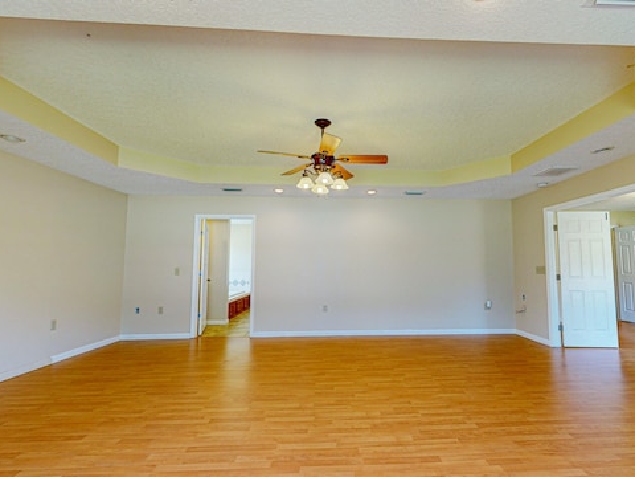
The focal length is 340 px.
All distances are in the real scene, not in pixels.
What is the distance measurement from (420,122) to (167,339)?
5089 mm

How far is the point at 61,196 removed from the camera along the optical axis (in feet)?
15.3

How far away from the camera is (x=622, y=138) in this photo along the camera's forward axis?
9.75 ft

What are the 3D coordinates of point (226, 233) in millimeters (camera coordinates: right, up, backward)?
(-1853, 95, -7313)

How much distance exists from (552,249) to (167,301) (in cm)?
620

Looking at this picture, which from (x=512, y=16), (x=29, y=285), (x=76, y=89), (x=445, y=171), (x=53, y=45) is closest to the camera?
(x=512, y=16)

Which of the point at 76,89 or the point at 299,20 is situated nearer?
the point at 299,20

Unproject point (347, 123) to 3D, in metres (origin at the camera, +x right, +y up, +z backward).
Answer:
(0.31, 1.14, -3.37)

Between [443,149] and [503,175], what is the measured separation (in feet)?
3.34

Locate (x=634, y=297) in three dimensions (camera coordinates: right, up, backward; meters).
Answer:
(6.55, -1.22, -6.47)

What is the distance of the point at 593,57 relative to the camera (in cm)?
218

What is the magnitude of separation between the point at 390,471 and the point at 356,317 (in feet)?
12.8

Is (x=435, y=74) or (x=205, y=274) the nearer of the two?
(x=435, y=74)

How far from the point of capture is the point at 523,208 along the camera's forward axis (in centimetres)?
556

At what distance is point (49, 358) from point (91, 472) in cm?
307

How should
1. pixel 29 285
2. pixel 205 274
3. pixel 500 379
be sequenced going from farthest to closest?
pixel 205 274
pixel 29 285
pixel 500 379

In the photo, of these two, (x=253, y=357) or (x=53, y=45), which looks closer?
(x=53, y=45)

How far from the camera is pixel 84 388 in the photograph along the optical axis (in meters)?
3.62

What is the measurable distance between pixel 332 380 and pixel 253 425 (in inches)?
46.0

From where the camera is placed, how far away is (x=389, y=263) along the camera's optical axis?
5.93 meters

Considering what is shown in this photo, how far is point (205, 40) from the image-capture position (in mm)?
2204

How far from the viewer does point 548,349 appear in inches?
184

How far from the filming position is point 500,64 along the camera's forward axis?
2.30 m
